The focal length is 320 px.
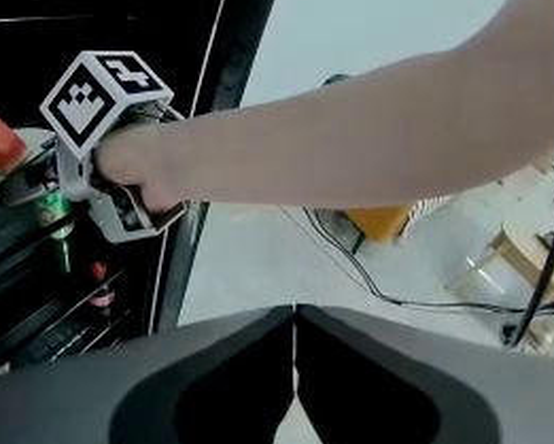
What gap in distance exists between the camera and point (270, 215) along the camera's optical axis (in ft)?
5.08

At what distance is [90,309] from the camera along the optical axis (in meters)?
0.66

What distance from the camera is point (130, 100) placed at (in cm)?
22.2

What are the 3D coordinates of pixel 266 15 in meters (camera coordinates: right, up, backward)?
(-0.015, 0.234, -0.316)

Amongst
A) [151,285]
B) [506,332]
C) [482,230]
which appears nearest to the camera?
[151,285]

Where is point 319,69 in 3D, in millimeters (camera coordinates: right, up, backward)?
(196, 708, -1362)

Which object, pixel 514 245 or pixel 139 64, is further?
pixel 514 245

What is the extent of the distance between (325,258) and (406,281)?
0.44 meters

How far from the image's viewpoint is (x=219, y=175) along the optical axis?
22.2cm

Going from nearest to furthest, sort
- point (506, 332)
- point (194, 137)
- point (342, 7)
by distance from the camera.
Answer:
point (194, 137), point (342, 7), point (506, 332)

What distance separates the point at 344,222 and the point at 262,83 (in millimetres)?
809

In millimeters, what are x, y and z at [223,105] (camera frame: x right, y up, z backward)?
(-70, 148, -388)

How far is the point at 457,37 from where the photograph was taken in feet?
5.95

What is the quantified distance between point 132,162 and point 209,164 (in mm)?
73

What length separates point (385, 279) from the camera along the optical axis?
4.944 ft

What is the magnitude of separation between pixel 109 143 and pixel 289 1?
43.50 inches

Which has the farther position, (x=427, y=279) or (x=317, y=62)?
(x=427, y=279)

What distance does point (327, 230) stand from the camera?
63.86 inches

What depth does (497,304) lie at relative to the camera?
5.280 ft

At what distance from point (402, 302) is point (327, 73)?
1144 mm

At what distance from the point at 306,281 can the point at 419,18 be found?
1.55 metres

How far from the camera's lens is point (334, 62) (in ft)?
4.54

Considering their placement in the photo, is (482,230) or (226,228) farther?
(482,230)
